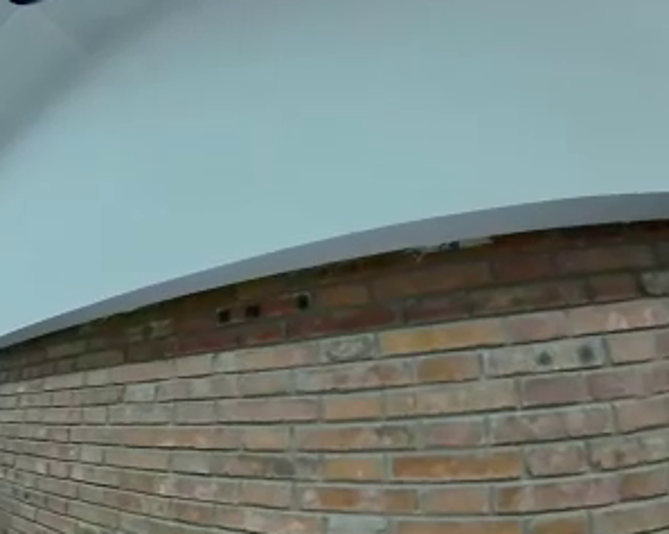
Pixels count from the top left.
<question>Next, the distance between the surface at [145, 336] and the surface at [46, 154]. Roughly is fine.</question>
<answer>112 cm.</answer>
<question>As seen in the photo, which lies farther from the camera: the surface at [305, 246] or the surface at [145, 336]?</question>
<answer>The surface at [145, 336].</answer>
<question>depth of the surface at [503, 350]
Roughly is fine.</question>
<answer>66 cm.</answer>
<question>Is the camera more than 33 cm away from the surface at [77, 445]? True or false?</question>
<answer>True.</answer>
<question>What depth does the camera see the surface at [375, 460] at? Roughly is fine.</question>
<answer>60 cm.</answer>
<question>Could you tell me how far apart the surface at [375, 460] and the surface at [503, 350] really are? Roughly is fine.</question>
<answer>32 cm.</answer>
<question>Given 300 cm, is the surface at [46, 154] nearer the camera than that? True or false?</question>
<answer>True.</answer>
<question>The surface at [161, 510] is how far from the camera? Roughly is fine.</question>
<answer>60 cm.</answer>
